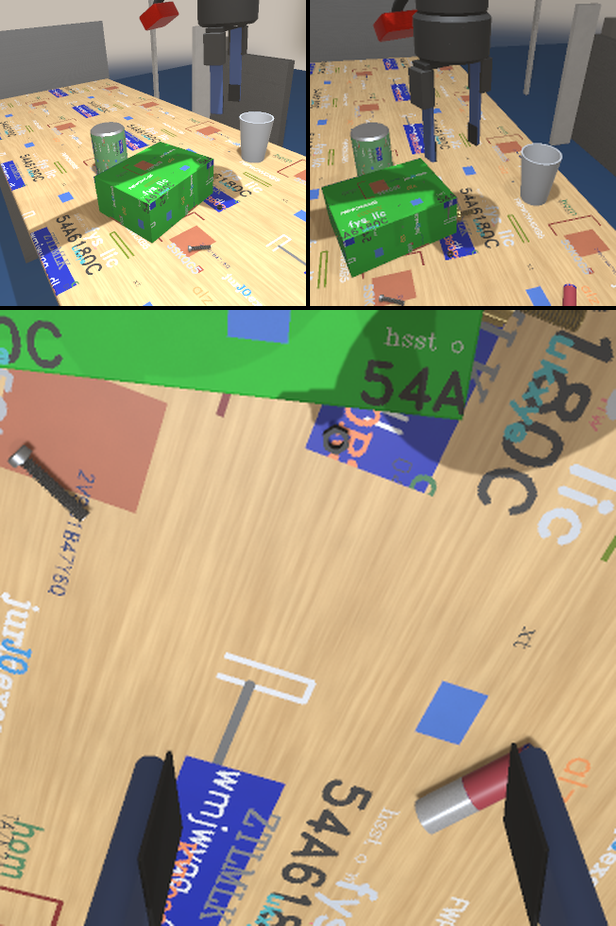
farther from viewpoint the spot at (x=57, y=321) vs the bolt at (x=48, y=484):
The bolt at (x=48, y=484)
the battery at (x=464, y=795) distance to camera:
399 millimeters
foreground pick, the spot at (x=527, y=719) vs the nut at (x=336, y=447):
The nut at (x=336, y=447)
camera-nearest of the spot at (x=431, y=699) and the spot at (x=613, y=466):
The spot at (x=613, y=466)
